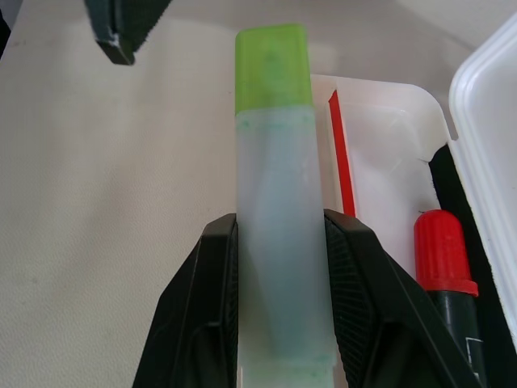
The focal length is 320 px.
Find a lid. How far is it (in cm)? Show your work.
Location: (271, 56)
Edges: (235, 72), (309, 63)
Apparent span = sqrt((309 - 235)**2 + (72 - 63)**2) = 75 px
True span ~ 2.3 cm
Depth = focal length * true span / apparent span = 320 * 2.3 / 75 = 9.8 cm
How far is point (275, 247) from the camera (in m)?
0.082
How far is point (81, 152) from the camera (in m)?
0.148
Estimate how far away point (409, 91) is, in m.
0.173
